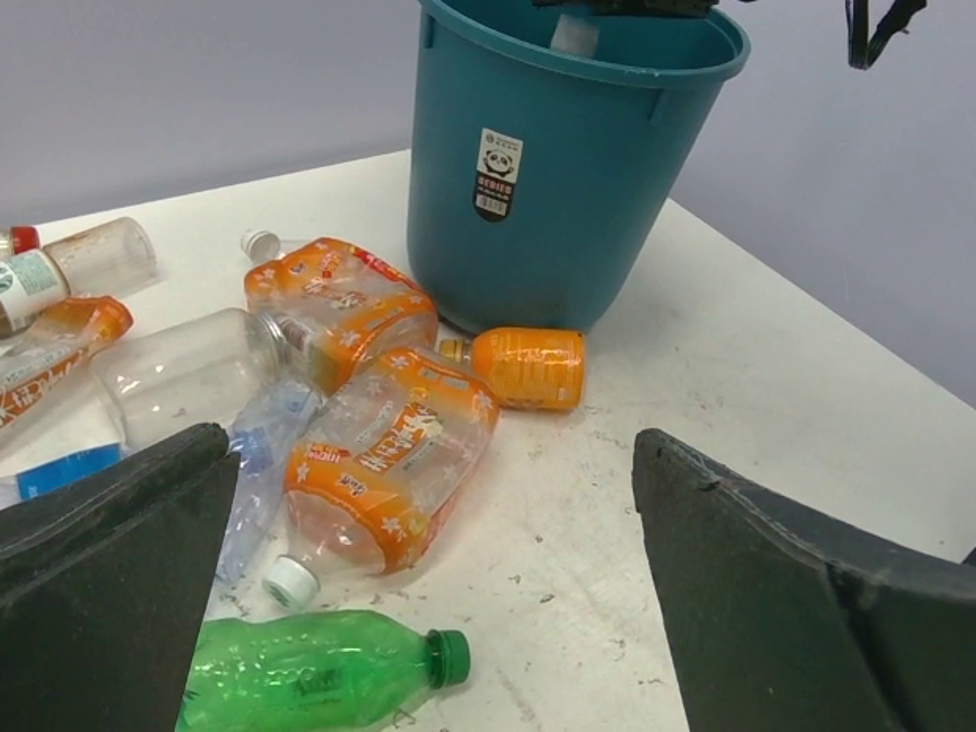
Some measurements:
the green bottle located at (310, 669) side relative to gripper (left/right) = Left.
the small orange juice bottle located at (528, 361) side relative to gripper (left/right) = Right.
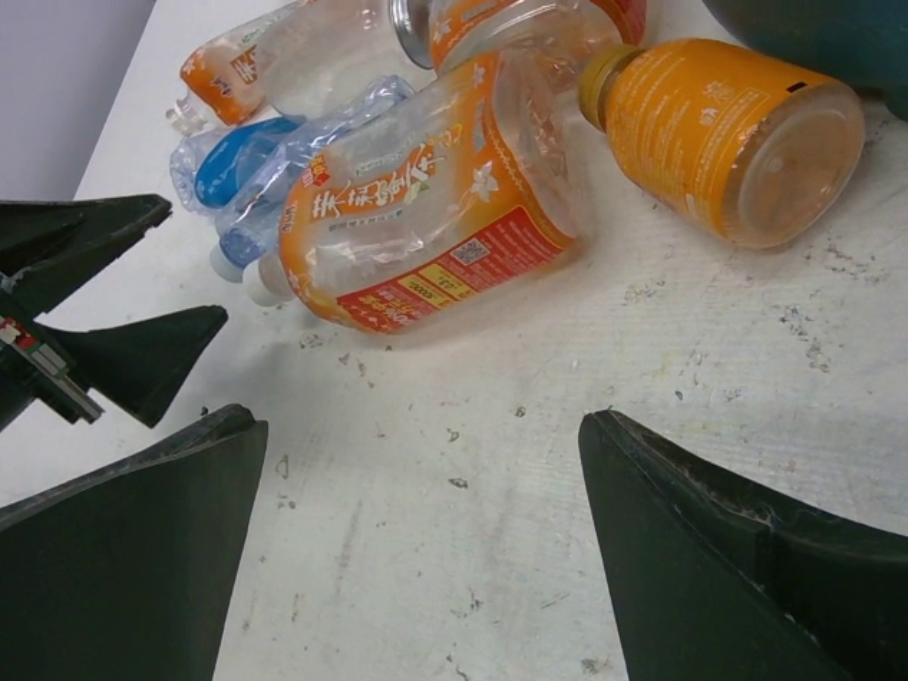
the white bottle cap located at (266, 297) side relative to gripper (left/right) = Left.
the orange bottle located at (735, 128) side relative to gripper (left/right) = Right.
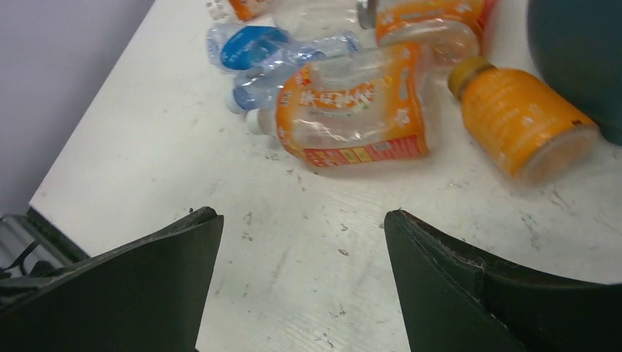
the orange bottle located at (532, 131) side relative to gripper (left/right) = Right.
